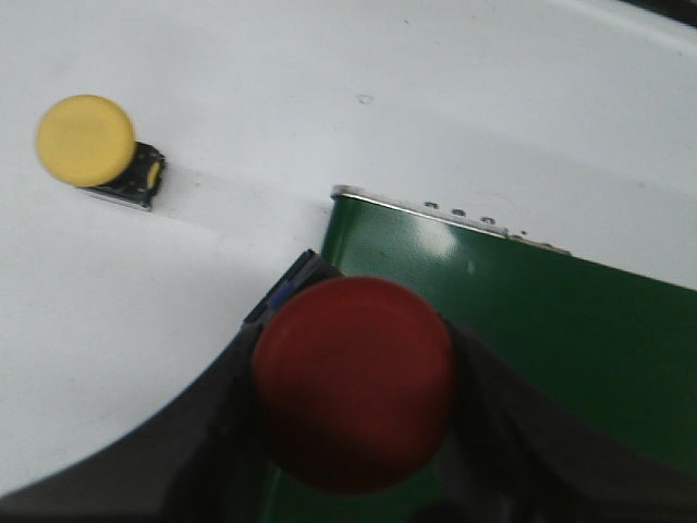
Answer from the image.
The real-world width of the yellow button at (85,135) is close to 3.8 cm.
